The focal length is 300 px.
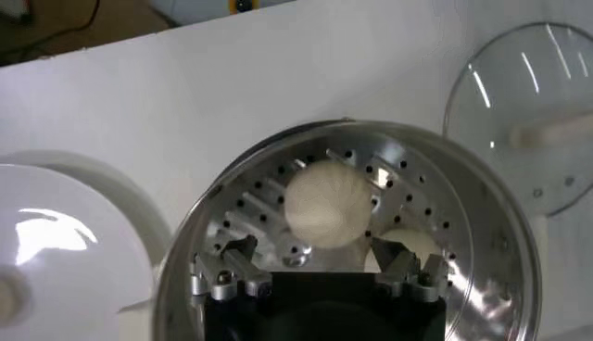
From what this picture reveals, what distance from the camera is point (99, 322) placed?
41.6 cm

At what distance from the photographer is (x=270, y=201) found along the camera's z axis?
0.272 meters

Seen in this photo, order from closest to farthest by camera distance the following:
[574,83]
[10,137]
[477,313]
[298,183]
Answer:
[298,183] < [477,313] < [10,137] < [574,83]

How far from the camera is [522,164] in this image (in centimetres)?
45.6

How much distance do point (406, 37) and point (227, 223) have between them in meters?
0.345

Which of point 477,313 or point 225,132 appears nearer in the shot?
point 477,313

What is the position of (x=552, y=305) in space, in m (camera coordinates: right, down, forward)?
(0.423, 0.223, 0.504)

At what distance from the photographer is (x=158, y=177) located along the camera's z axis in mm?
403

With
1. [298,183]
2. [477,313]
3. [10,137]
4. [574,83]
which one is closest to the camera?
[298,183]

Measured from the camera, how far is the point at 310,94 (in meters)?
0.411

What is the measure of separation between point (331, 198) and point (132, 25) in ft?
3.190

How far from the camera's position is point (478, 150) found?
44.7 cm

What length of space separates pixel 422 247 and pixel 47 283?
47.3cm

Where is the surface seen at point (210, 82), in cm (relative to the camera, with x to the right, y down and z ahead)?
(-11.6, -11.7, 39.5)

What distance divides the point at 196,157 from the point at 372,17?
304mm

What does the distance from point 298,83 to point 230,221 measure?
0.724ft

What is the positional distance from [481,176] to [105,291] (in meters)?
0.470

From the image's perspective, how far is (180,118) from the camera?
39.6 centimetres

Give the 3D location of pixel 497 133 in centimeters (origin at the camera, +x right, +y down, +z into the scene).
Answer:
(29.2, -5.6, 44.5)

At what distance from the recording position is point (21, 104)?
0.372 m

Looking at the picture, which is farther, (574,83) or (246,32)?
(574,83)

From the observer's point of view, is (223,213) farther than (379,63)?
No

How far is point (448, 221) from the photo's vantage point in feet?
0.974
